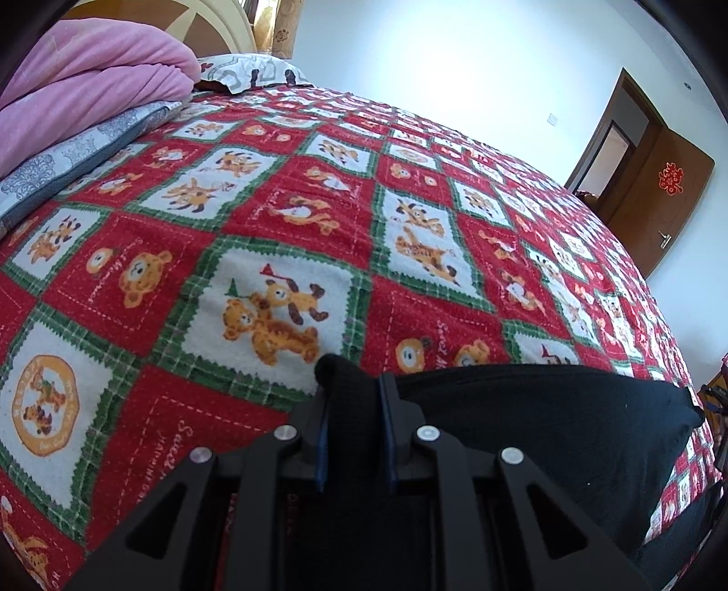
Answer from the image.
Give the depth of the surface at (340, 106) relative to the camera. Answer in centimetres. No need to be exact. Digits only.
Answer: 56
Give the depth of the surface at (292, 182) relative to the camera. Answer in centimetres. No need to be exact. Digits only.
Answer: 21
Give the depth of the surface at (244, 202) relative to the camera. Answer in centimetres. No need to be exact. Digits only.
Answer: 17
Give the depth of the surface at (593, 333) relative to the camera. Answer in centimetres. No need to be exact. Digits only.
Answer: 22
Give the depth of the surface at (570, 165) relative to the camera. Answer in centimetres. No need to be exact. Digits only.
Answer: 158
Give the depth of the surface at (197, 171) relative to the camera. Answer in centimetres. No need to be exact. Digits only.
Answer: 20
